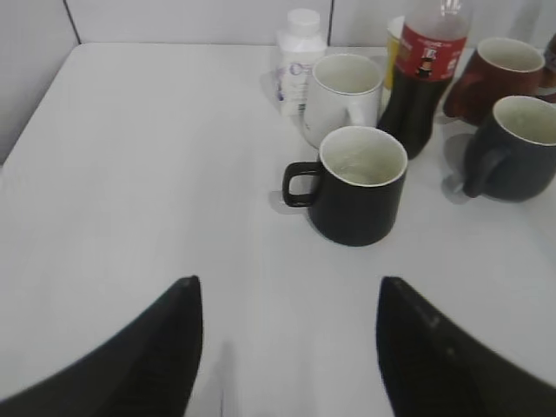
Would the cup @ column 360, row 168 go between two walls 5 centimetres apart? nope
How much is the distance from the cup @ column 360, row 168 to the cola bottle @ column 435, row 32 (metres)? approx 0.144 metres
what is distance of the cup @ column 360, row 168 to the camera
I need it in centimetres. Somewhere near 44.2 centimetres.
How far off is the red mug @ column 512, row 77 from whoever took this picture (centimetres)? I'd estimate 49.6 centimetres.
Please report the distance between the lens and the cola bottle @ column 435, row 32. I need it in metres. Looks like 0.394 metres.
